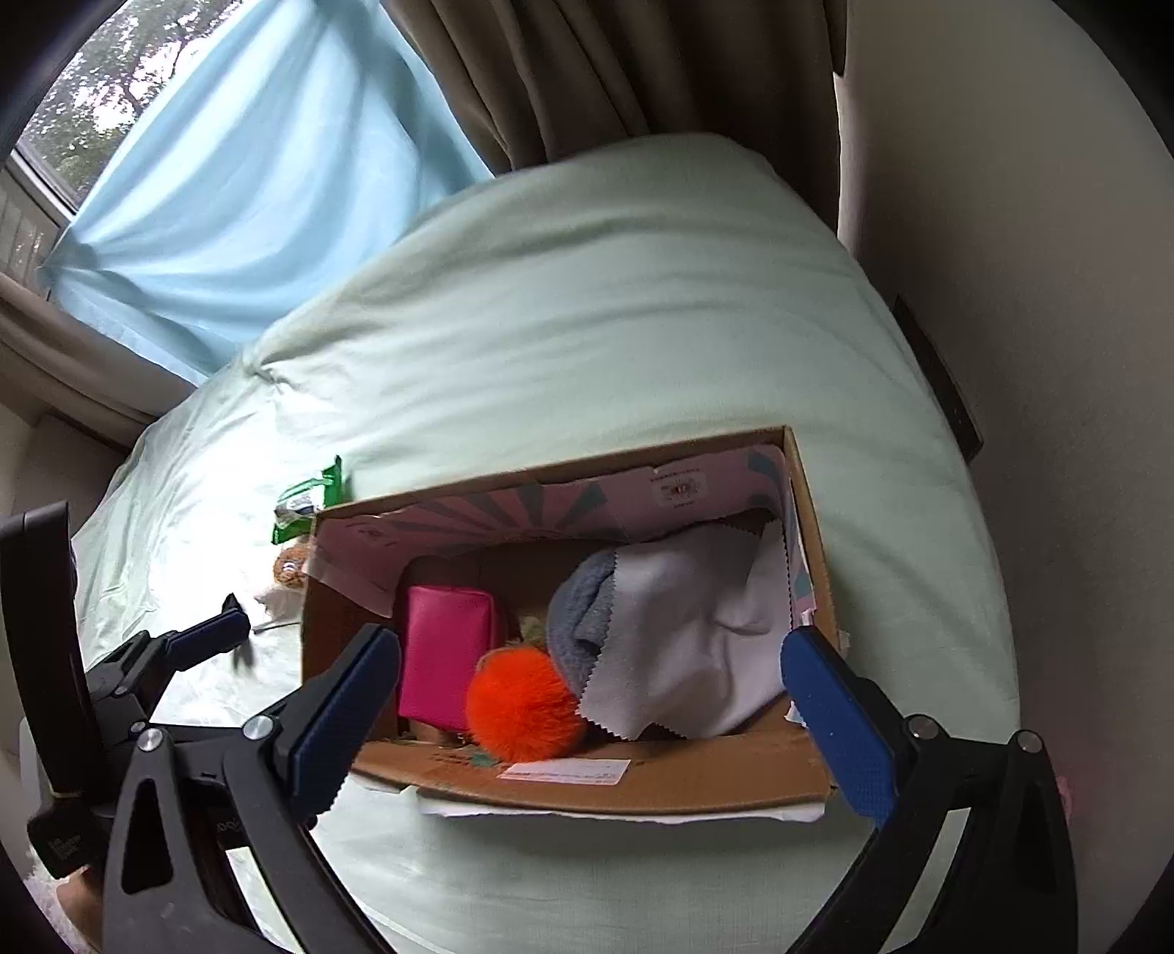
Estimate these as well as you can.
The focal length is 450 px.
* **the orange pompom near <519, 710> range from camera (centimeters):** 21.3
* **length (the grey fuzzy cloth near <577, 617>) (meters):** 0.067
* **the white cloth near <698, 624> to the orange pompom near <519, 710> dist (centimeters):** 10.2
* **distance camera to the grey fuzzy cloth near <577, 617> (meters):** 0.211
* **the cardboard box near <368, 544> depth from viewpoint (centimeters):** 29.3
